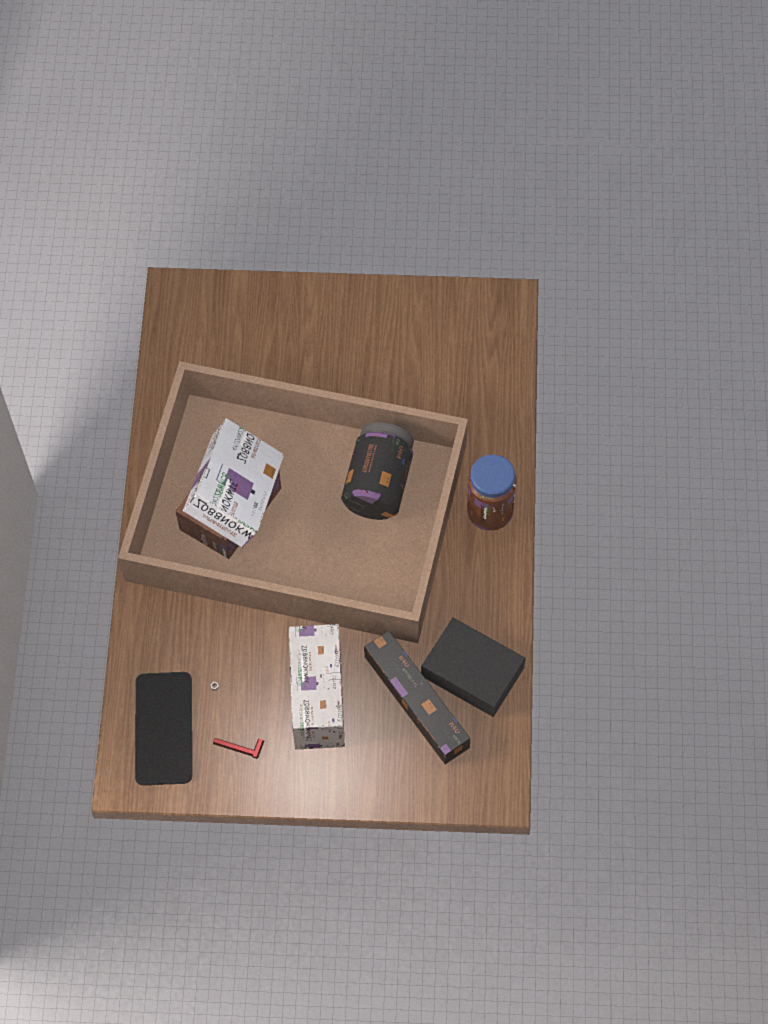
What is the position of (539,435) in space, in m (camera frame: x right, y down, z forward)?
(0.276, -0.136, 3.885)

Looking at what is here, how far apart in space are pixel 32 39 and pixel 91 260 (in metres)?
0.53

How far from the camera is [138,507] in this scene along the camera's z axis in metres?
2.88

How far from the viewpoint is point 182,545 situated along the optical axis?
2.93m

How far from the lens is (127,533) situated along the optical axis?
2.86m

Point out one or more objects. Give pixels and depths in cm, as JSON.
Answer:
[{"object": "jar", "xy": [378, 471], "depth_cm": 289.0}]

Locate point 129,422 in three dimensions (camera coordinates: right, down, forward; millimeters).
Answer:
(-453, -159, 3905)

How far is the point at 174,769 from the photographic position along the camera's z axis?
9.164 feet

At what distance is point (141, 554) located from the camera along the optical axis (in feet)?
9.61

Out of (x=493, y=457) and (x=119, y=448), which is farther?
(x=119, y=448)

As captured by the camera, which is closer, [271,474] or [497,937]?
[271,474]

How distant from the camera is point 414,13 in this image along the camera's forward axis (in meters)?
4.29

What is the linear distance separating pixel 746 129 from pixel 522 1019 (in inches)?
68.83

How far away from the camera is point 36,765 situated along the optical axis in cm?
363.0

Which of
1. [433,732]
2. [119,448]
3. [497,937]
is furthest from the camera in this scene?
[119,448]

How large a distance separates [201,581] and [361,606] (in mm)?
215

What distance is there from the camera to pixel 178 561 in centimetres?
292.4

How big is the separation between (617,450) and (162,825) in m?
1.03
